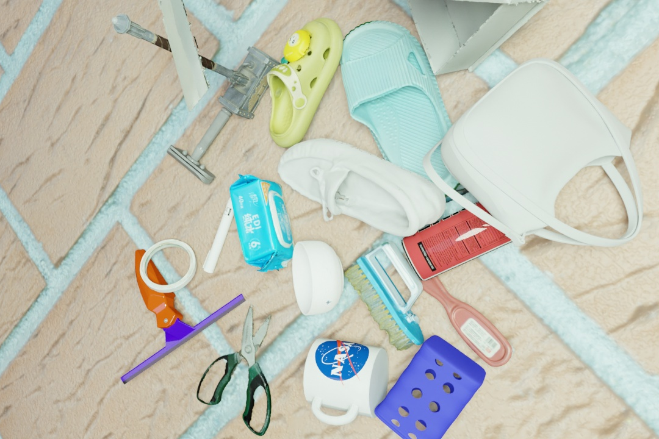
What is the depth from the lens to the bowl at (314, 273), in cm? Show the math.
Edges: (317, 240), (317, 314)
True size parallel to the image plane ≈ 10.3 cm
Size in the image = 314 - 240 = 74 px
Focal length ≈ 560 px
Distance = focal length × true size / size in the image = 560 × 10.3 / 74 = 77.9 cm
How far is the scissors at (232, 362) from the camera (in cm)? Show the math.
Edges: (251, 306), (252, 432)
True size parallel to the image plane ≈ 20.0 cm
Size in the image = √((252 - 251)² + (432 - 306)²) = 126 px
Distance = focal length × true size / size in the image = 560 × 20.0 / 126 = 88.9 cm
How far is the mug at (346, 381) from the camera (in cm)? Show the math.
Edges: (341, 340), (341, 425)
True size parallel to the image plane ≈ 11.3 cm
Size in the image = 425 - 340 = 85 px
Distance = focal length × true size / size in the image = 560 × 11.3 / 85 = 74.4 cm
